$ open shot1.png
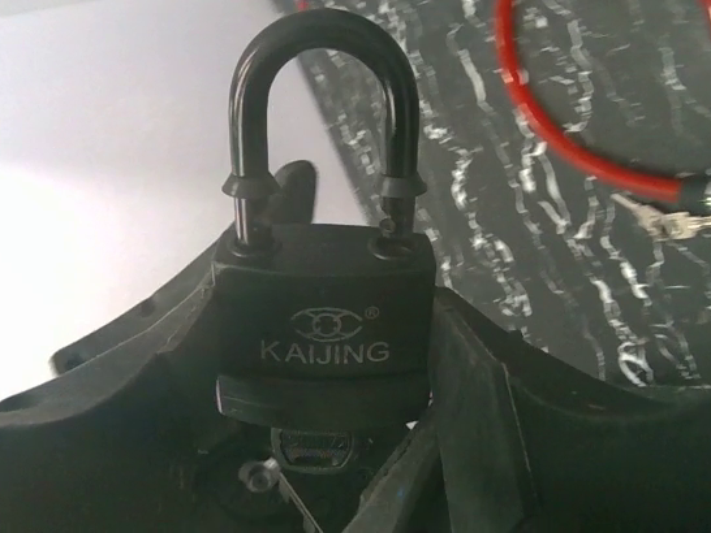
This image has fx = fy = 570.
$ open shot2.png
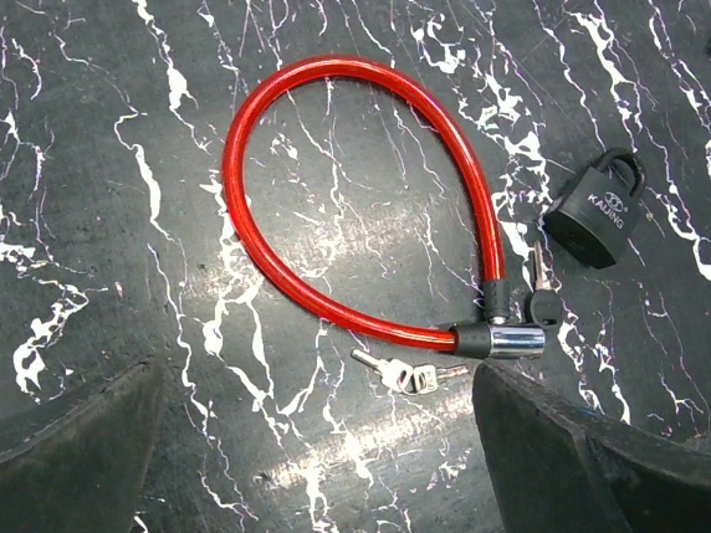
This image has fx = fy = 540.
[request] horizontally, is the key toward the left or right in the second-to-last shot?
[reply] Right
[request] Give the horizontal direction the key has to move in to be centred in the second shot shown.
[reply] Left
